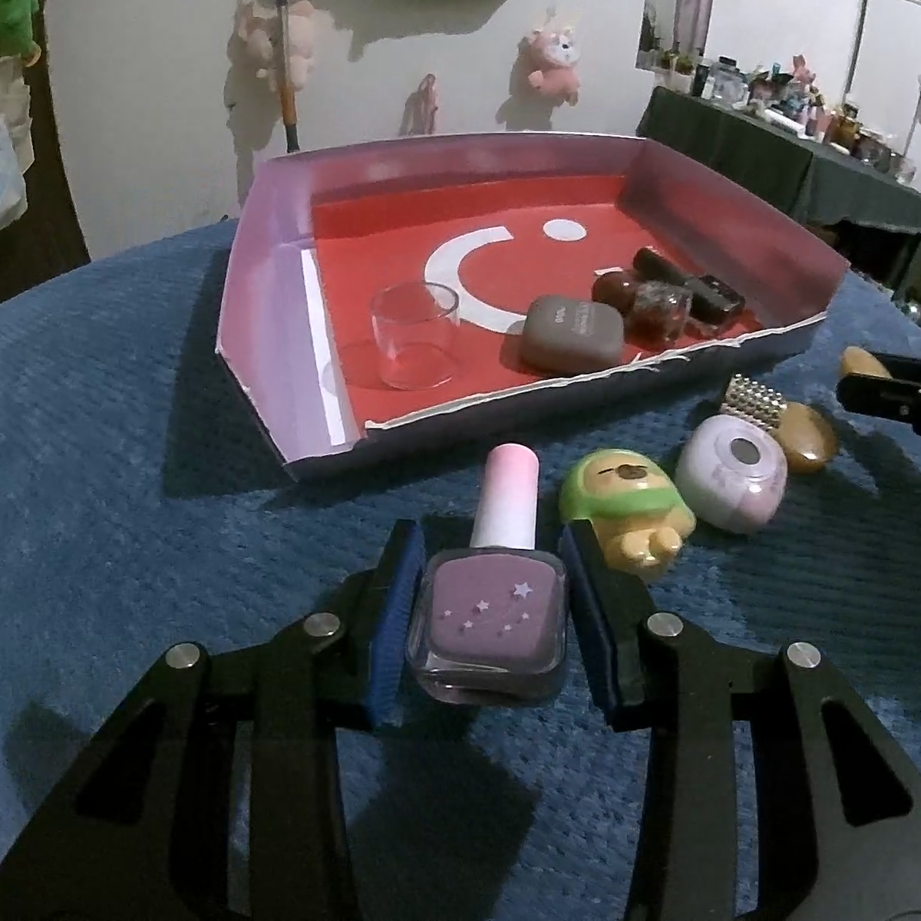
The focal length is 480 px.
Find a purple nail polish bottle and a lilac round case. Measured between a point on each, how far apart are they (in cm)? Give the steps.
Purple nail polish bottle: pixel (491, 618), depth ≈ 9.6 cm
Lilac round case: pixel (731, 473), depth ≈ 15.9 cm
Difference across the image ≈ 9.2 cm
Depth difference = 15.9 − 9.6 = 6.3 cm
Distance = √(difference across the image² + depth difference²) = √(9.2² + 6.3²) = 11.2 cm
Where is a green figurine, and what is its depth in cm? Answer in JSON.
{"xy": [622, 515], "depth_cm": 13.6}
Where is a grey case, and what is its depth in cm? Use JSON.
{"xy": [572, 331], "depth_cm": 21.4}
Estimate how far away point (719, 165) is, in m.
1.14
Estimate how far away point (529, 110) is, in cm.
122.4
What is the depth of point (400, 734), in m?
0.11
